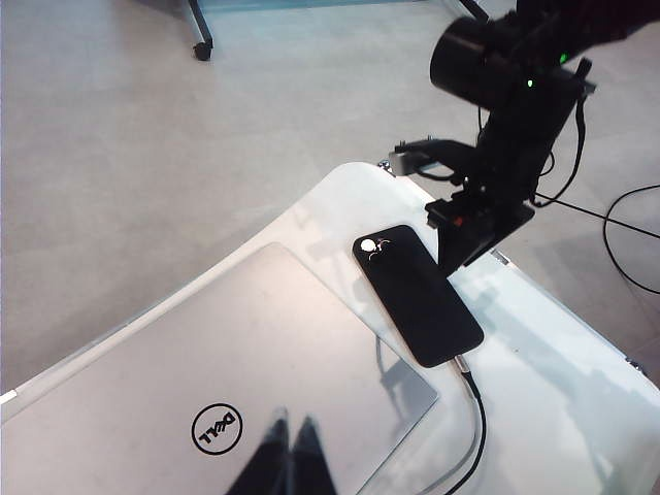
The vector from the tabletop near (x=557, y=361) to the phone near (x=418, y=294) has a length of 16 cm.
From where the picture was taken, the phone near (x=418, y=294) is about 50 cm away.
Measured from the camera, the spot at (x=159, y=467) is 36 cm away.
